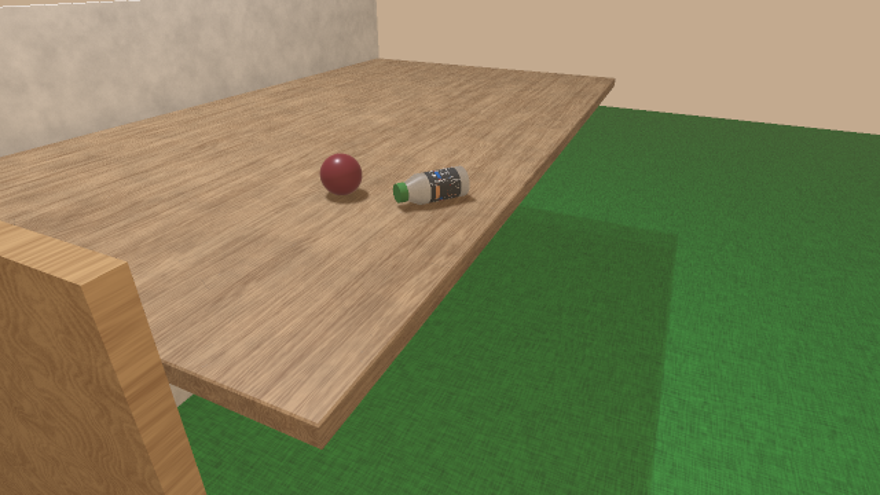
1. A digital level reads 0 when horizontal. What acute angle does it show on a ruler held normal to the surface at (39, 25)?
0 degrees
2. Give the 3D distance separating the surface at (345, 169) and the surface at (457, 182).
0.172 m
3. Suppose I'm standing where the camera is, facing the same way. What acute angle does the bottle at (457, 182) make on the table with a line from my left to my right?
28 degrees
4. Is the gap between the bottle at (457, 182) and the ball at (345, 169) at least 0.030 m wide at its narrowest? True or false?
true
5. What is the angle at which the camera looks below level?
29 degrees
